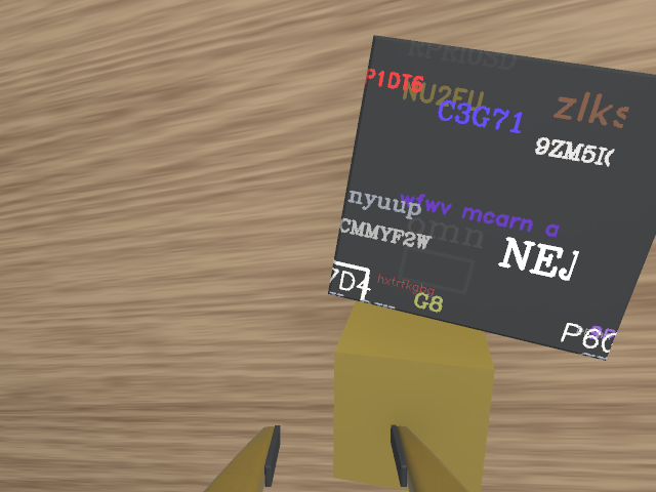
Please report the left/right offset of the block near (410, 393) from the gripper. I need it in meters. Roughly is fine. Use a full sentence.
The left-right offset of the block near (410, 393) with respect to the end effector is 0.02 meters right.

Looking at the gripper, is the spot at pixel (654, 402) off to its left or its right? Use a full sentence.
Aligning the TCP with the spot at pixel (654, 402) requires a shift to the right.

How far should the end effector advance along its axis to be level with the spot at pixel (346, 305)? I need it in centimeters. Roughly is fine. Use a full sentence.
In the pointing direction, the distance still to close between the jaws and the spot at pixel (346, 305) is 5 centimeters.

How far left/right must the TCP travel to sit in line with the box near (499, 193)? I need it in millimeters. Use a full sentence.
The TCP must translate sideways to align with the box near (499, 193), by 39 millimeters right.

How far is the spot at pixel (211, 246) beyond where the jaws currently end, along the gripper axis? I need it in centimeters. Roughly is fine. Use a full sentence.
In the gripper's forward direction, the gap from the tips to the spot at pixel (211, 246) measures 6 centimeters.

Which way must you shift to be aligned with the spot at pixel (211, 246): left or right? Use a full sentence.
The spot at pixel (211, 246) is positioned to the gripper's left.

